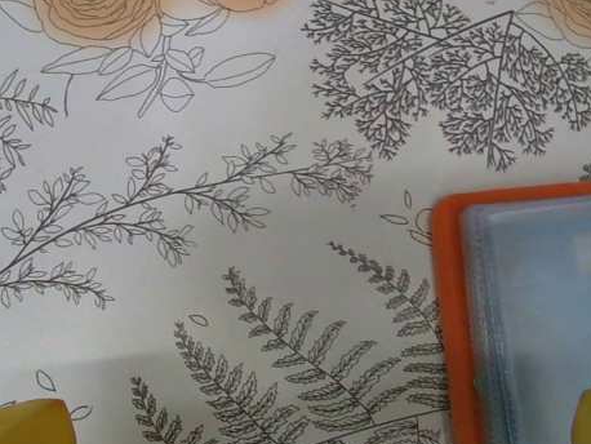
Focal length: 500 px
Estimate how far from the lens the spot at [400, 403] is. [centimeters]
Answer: I'd estimate 13.3 cm.
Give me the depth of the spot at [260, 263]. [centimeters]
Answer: Approximately 13.7 cm.
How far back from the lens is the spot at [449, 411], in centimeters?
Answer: Roughly 13.3 cm.
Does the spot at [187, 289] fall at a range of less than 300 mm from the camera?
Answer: Yep
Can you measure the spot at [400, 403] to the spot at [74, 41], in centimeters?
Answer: approx 13.5 cm
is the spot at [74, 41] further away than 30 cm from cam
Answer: Nope
